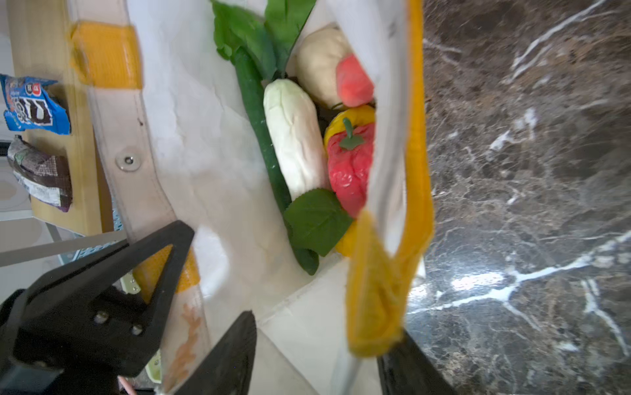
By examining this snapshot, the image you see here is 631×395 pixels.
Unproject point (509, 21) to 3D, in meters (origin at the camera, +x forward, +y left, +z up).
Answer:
(0.207, -0.183, 0.154)

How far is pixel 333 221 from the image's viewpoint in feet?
0.667

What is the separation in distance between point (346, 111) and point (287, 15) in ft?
0.299

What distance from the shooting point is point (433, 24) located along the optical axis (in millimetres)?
232

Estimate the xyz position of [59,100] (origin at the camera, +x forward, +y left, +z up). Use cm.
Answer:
(25.1, 29.2, 10.1)

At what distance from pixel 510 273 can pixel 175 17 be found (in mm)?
377

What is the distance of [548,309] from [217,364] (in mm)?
307

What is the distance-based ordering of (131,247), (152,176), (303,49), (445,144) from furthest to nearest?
1. (445,144)
2. (303,49)
3. (152,176)
4. (131,247)

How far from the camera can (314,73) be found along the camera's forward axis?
21.5 cm

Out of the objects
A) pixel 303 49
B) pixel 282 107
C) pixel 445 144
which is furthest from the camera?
pixel 445 144

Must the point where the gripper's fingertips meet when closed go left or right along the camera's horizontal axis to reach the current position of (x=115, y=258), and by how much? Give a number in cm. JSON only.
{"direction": "left", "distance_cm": 11.9}

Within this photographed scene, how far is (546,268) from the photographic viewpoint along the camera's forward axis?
215 millimetres

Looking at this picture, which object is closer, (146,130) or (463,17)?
(146,130)

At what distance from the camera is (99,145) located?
0.494ft

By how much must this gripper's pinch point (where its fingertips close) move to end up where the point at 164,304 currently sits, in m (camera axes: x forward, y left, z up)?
(0.054, 0.101, -0.018)

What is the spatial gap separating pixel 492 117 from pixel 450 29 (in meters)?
0.095

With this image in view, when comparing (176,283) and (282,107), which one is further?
(282,107)

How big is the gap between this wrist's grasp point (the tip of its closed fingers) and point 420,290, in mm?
220

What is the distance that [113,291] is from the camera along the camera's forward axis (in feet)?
0.465

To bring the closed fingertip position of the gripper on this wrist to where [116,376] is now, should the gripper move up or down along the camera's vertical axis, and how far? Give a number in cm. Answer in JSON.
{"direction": "down", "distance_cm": 5.1}

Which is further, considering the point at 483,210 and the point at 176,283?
the point at 483,210

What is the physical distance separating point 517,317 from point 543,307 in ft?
0.080

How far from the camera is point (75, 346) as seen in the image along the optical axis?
114mm

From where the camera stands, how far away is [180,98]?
0.595 ft

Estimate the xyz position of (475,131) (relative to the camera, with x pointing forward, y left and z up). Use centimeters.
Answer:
(22.7, -16.5, 6.2)

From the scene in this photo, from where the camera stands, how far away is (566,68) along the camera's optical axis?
195 millimetres

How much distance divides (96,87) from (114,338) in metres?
0.151
